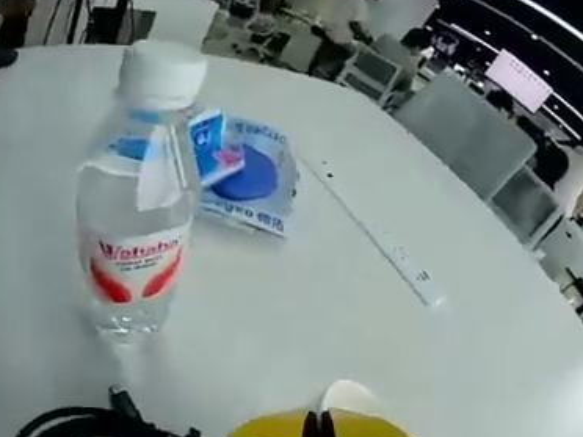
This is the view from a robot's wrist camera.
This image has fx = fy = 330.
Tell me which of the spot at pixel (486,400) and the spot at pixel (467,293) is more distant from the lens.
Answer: spot at pixel (467,293)
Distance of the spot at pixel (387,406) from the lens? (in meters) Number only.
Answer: 0.234
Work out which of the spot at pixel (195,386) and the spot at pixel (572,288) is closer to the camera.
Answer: spot at pixel (195,386)
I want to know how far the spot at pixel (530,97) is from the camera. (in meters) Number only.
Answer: 2.337
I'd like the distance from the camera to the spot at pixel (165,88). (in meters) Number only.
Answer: 0.100
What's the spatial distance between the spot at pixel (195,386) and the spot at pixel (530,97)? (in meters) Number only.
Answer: 3.351
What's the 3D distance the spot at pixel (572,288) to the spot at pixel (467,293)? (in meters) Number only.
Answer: 2.459
